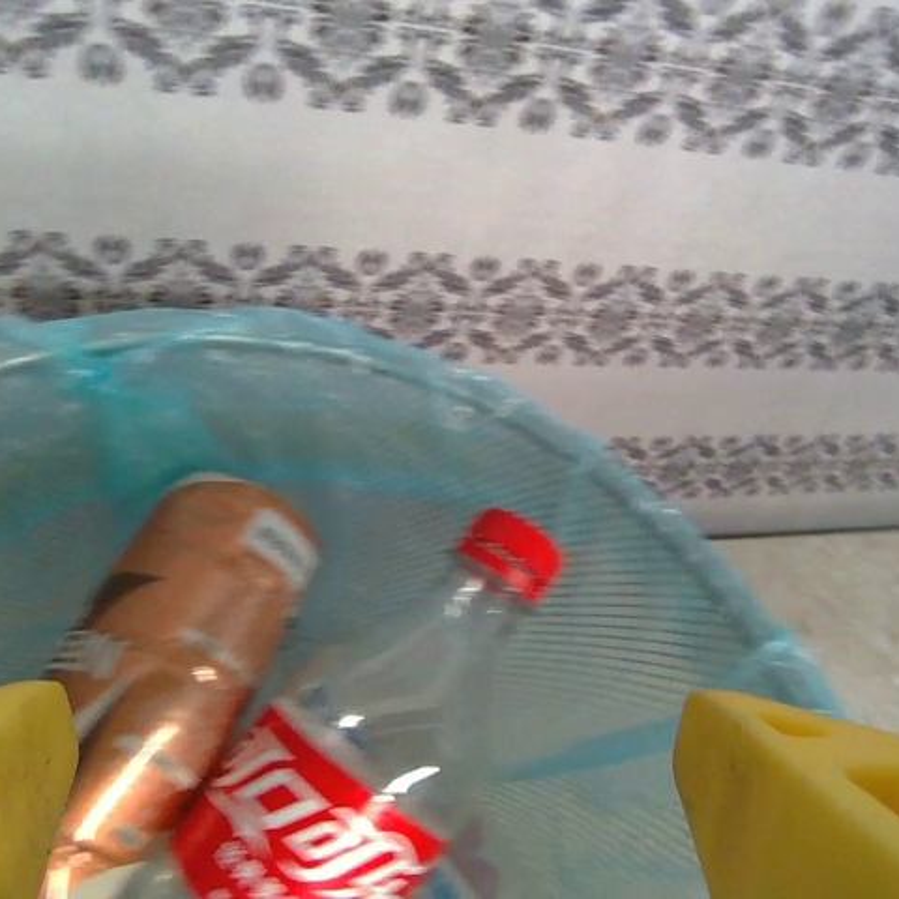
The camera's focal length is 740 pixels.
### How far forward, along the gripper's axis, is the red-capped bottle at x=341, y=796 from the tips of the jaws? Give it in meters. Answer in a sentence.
Along the gripper's pointing direction, the red-capped bottle at x=341, y=796 lies ahead of the fingertips by 0.055 m.

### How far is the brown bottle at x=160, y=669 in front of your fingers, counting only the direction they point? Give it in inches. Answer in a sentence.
Ignoring sideways offset, the brown bottle at x=160, y=669 is ahead of the fingertips along the gripper's pointing direction by 3.3 in.

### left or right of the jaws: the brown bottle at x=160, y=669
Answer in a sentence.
To center on the brown bottle at x=160, y=669, the arm must translate left.

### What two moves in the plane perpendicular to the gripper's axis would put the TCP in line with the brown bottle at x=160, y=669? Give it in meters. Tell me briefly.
It's 0.058 m to the left and 0.067 m down.

